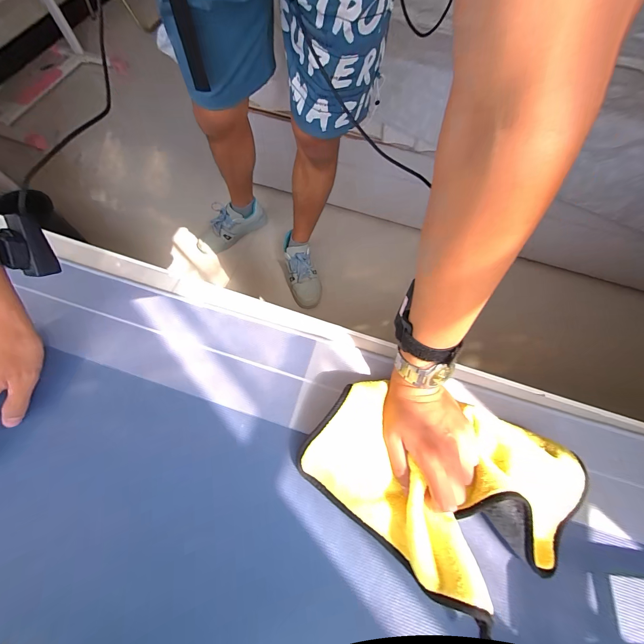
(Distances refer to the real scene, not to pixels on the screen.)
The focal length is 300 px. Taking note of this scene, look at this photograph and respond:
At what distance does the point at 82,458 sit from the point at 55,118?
80.35 inches

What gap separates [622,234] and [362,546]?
1.153 m

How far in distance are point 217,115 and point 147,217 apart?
0.775 m

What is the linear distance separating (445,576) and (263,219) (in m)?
1.220

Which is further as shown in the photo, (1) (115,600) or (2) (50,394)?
(2) (50,394)

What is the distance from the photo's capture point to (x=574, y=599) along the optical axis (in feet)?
0.961

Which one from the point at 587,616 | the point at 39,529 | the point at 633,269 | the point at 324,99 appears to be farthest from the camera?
the point at 633,269

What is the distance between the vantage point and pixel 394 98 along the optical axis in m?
0.793

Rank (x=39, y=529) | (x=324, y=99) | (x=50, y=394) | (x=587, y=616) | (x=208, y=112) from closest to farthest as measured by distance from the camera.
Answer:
(x=587, y=616), (x=39, y=529), (x=50, y=394), (x=324, y=99), (x=208, y=112)

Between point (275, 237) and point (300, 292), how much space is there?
33.4cm

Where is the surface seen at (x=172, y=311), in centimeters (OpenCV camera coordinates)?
(-21.0, -1.4, 41.5)

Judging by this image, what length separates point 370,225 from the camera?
1072 millimetres

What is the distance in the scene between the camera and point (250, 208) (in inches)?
43.11

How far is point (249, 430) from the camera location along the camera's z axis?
1.178 ft

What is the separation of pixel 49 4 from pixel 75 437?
6.929 feet

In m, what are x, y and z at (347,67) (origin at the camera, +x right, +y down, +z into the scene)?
(0.044, -0.430, 0.499)

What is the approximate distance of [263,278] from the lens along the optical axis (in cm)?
111.1

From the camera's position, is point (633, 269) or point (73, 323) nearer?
point (73, 323)

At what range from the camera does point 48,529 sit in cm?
32.4

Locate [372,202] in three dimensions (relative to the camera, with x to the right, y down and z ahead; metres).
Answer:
(0.180, -0.423, 1.044)

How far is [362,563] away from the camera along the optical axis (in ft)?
1.007

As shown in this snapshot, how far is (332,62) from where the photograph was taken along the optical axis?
1.585ft

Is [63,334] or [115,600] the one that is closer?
[115,600]
